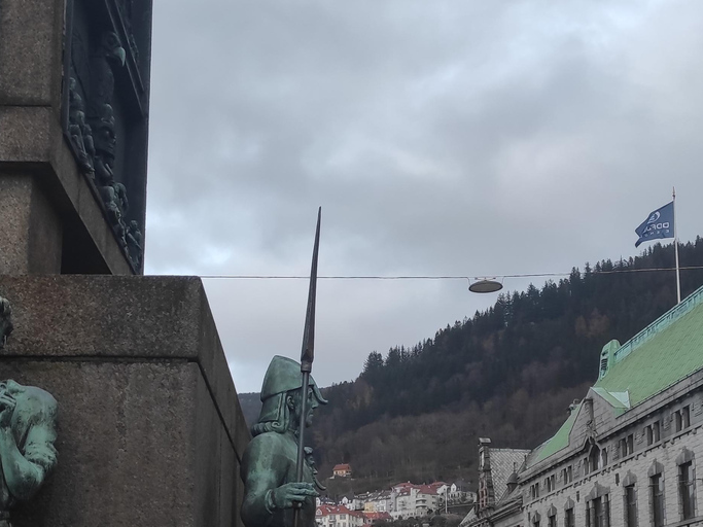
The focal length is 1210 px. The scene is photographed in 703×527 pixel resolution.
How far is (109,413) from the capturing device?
5895mm

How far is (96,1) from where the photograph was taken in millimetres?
8555

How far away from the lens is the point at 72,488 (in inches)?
228

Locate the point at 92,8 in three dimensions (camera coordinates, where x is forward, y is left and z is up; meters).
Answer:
(8.59, 1.84, 1.81)

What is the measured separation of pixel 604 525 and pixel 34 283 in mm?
53929

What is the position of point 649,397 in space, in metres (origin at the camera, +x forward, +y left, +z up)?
(49.48, -12.12, -5.46)

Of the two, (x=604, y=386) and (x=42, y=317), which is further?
(x=604, y=386)

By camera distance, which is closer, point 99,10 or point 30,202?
point 30,202

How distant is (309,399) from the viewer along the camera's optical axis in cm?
738

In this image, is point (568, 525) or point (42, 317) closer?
point (42, 317)

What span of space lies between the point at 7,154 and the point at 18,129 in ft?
0.55

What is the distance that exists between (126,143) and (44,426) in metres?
5.32

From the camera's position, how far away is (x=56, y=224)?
7290mm

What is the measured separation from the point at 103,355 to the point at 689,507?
4275 cm

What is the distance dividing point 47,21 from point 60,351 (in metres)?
2.18

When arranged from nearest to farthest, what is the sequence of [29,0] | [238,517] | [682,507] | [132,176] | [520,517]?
[29,0] → [238,517] → [132,176] → [682,507] → [520,517]

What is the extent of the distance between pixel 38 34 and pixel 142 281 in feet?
6.27

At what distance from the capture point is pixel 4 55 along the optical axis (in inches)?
275

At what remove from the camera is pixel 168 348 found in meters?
5.95

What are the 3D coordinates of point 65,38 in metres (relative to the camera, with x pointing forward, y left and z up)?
(7.26, 1.72, 1.35)

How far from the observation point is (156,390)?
5.93 meters

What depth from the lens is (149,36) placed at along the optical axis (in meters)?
11.1

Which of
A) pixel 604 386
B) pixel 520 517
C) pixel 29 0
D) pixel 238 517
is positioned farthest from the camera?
pixel 520 517
